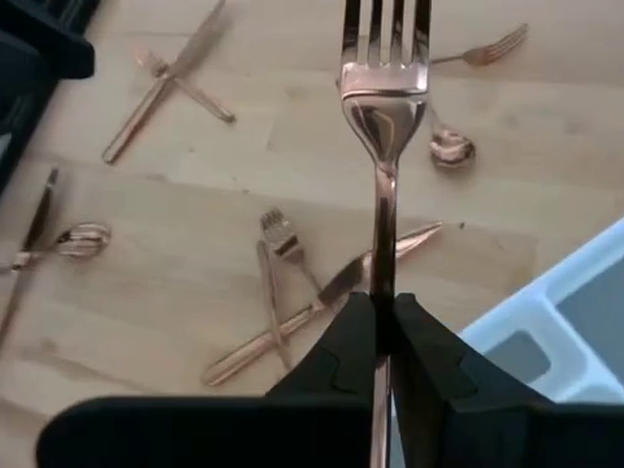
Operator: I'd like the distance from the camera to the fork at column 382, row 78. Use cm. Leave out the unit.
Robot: 11
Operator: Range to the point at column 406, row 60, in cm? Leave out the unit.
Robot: 11
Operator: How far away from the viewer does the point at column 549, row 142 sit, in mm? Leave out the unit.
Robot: 333
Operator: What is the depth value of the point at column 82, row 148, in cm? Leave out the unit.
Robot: 49
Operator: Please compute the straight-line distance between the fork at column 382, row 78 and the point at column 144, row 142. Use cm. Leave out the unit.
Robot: 41
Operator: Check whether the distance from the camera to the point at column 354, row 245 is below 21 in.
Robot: Yes
